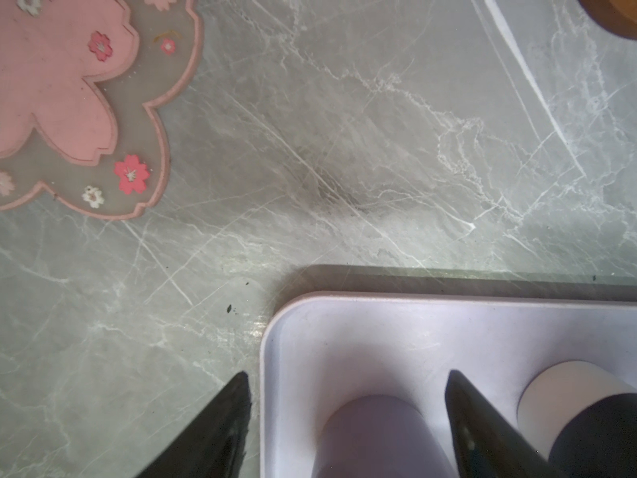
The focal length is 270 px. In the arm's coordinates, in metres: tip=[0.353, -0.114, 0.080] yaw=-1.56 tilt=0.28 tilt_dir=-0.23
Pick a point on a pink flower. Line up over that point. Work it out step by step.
Pink flower: pixel (131, 171)
Going straight down, the gripper lands at: (338, 305)
Error right in the image ≈ -0.105 m
Error up in the image ≈ 0.072 m
Image right, in the arm's axes = (cos(yaw), sin(yaw)) = (cos(-1.56), sin(-1.56)) = (0.011, -1.000)
Image up, in the arm's axes = (-sin(yaw), cos(yaw)) = (1.000, 0.011)
Move = error right × image right + error up × image up = -0.105 × (0.011, -1.000) + 0.072 × (1.000, 0.011) = (0.071, 0.106) m
New position = tip + move = (0.353, -0.114) + (0.071, 0.106) = (0.424, -0.008) m
Distance to move = √(0.071² + 0.106²) = 0.128 m
Lined up before moving (within 0.02 m)? 0.128 ≥ 0.02, so no
